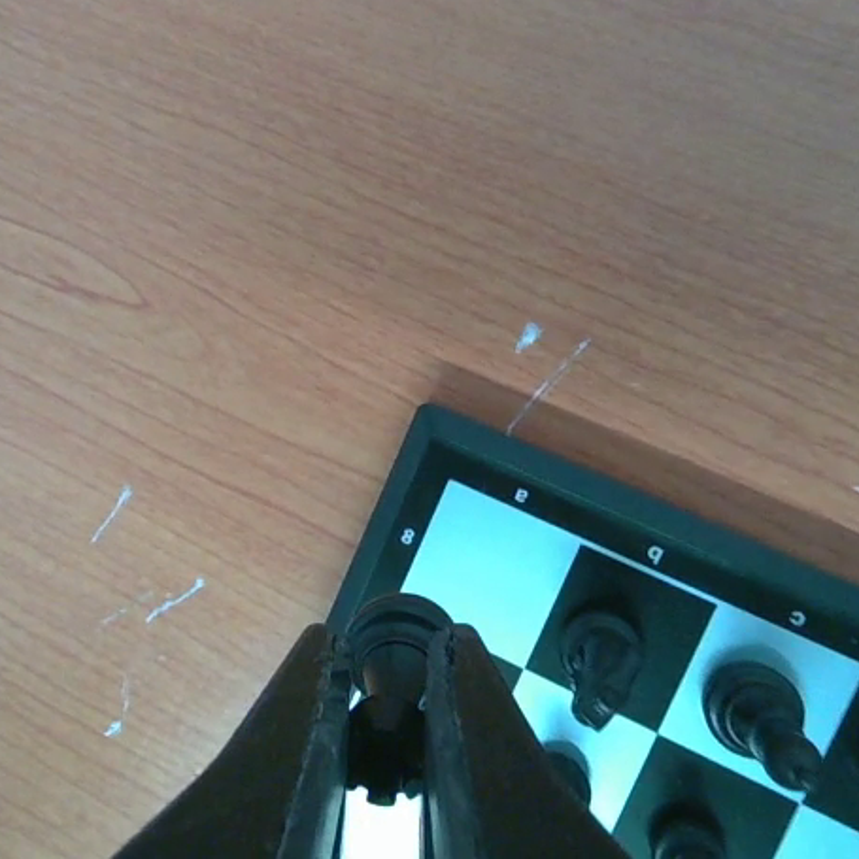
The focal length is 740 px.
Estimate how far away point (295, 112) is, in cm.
19.8
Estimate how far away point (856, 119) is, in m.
0.171
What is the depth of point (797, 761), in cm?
12.9
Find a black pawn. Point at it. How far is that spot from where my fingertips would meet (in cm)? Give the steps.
Where the fingertips would meet: at (394, 654), depth: about 9.6 cm
Black pawn: at (750, 703), depth: about 14.9 cm
Ahead = object depth - fingertip depth = 14.9 - 9.6 = 5.3 cm
Right of the fingertips: about 7.3 cm
Down from the fingertips: about 2.9 cm
Straight-line distance = sqrt(ahead^2 + right^2 + down^2) = sqrt(5.3^2 + 7.3^2 + 2.9^2) = 9.5 cm
